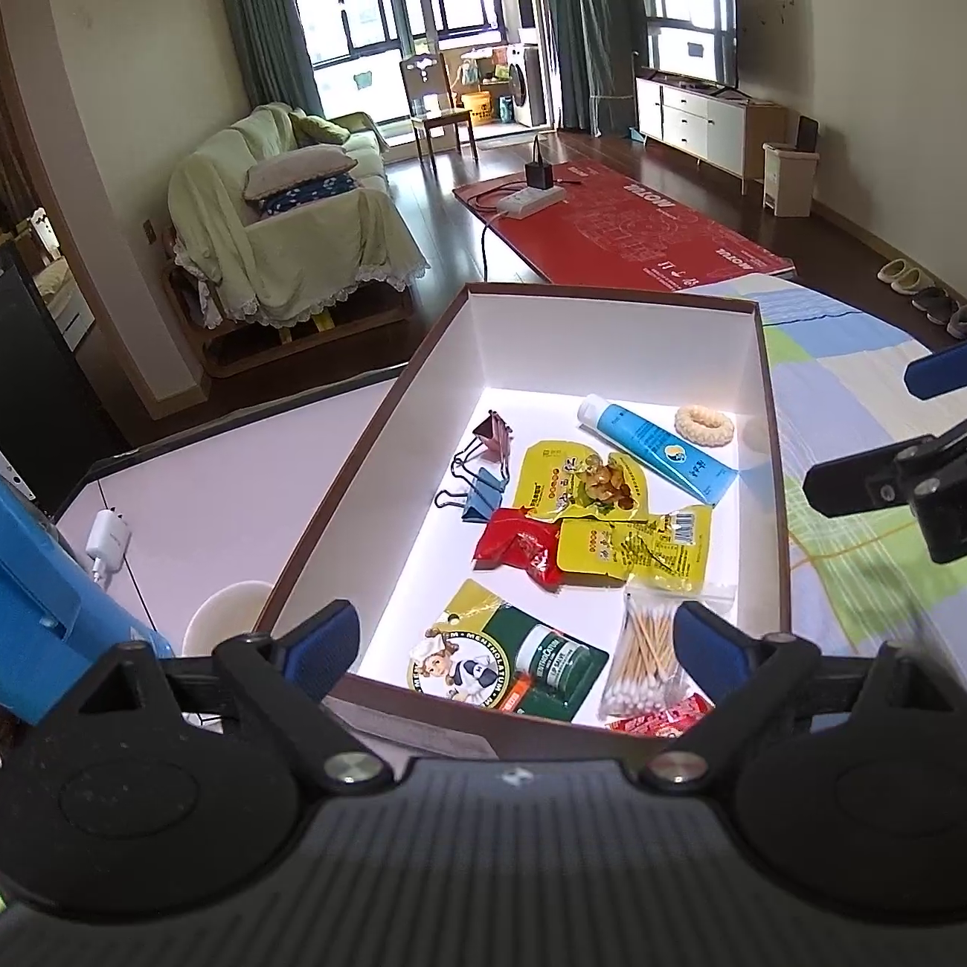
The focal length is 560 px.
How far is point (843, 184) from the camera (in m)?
2.280
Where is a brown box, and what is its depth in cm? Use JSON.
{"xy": [601, 343], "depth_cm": 46.4}
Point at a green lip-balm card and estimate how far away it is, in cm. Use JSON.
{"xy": [518, 666], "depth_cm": 31.8}
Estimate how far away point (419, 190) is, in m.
3.414
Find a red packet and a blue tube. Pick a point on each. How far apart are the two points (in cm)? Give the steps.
Red packet: pixel (518, 542), depth ≈ 37.9 cm
Blue tube: pixel (657, 445), depth ≈ 43.5 cm
Gap in the image plane ≈ 13.1 cm
Depth gap = 43.5 - 37.9 = 5.6 cm
Total distance = √(gap in the image plane² + depth gap²) = √(13.1² + 5.6²) = 14.2 cm
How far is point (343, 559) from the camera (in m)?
0.315
